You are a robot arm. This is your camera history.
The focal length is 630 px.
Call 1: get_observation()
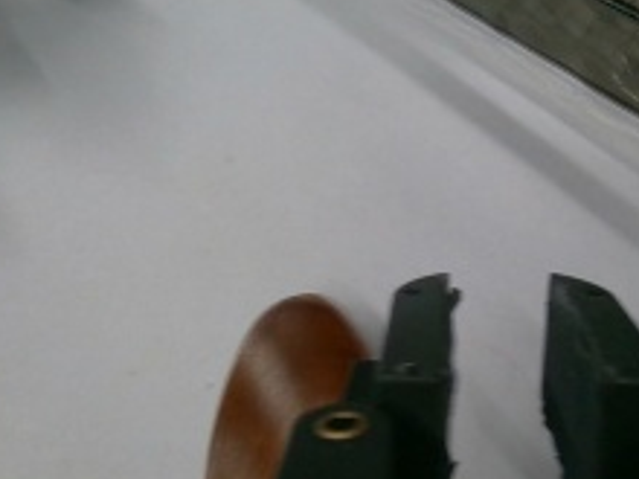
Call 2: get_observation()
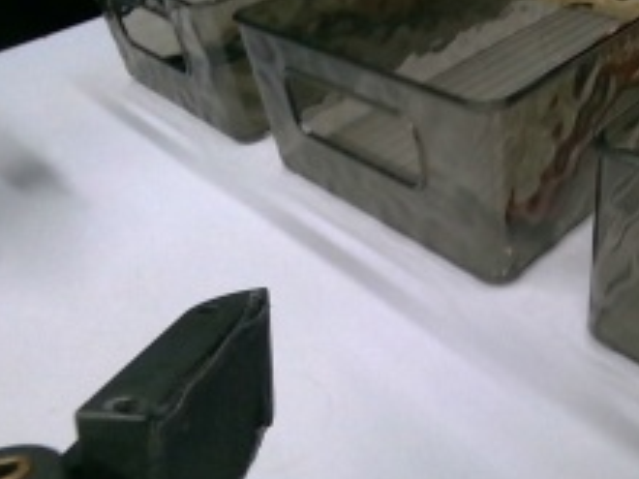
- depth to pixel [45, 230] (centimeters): 33.6
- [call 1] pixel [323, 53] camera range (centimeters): 21.6
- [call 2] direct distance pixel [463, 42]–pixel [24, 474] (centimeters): 36.7
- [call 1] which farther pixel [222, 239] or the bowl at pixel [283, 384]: pixel [222, 239]
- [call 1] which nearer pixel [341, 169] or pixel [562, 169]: pixel [562, 169]
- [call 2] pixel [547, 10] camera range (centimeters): 42.0
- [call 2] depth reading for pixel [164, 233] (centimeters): 31.1
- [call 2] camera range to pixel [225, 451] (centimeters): 7.9
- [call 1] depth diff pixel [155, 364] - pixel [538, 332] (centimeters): 3.2
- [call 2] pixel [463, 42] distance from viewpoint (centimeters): 38.2
